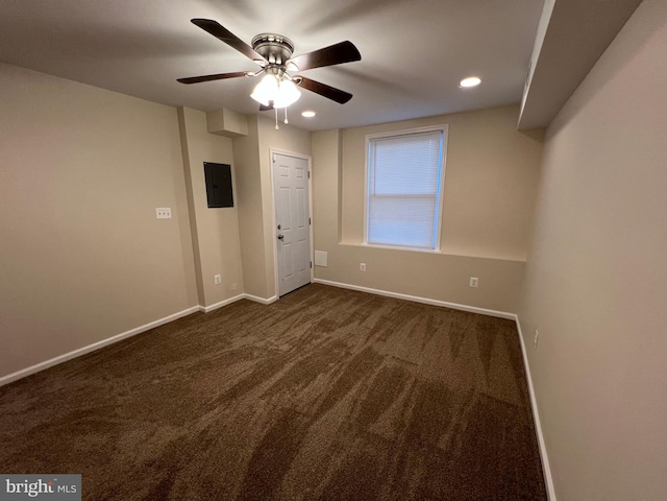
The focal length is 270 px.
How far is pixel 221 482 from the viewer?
1.36 meters

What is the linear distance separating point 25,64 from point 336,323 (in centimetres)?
332

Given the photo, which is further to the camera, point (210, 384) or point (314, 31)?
point (210, 384)

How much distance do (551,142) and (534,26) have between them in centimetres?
118

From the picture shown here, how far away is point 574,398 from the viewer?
1.18 m

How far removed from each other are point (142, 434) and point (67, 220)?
1.87m

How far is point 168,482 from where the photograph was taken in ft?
4.47

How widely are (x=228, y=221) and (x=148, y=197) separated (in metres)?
0.93

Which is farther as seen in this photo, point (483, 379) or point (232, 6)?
point (483, 379)

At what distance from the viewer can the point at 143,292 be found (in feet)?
9.31

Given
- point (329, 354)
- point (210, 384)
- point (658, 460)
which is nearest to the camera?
point (658, 460)

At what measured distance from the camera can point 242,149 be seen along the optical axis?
11.0 ft

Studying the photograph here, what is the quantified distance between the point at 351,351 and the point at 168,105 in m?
3.16

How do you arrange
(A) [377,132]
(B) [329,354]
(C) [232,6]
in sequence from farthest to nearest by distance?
(A) [377,132], (B) [329,354], (C) [232,6]

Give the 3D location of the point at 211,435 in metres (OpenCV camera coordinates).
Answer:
(-0.75, 1.13, 1.62)

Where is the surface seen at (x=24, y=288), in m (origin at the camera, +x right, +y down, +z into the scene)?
(-2.44, 0.30, 2.10)

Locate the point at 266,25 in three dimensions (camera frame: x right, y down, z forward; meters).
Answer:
(-0.38, -1.28, 1.51)

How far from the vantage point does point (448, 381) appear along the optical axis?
2111mm

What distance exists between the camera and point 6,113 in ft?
6.31

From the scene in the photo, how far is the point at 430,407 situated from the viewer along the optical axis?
1849mm

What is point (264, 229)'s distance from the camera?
11.2ft

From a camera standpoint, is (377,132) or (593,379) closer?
(593,379)

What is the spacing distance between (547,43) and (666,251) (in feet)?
3.48
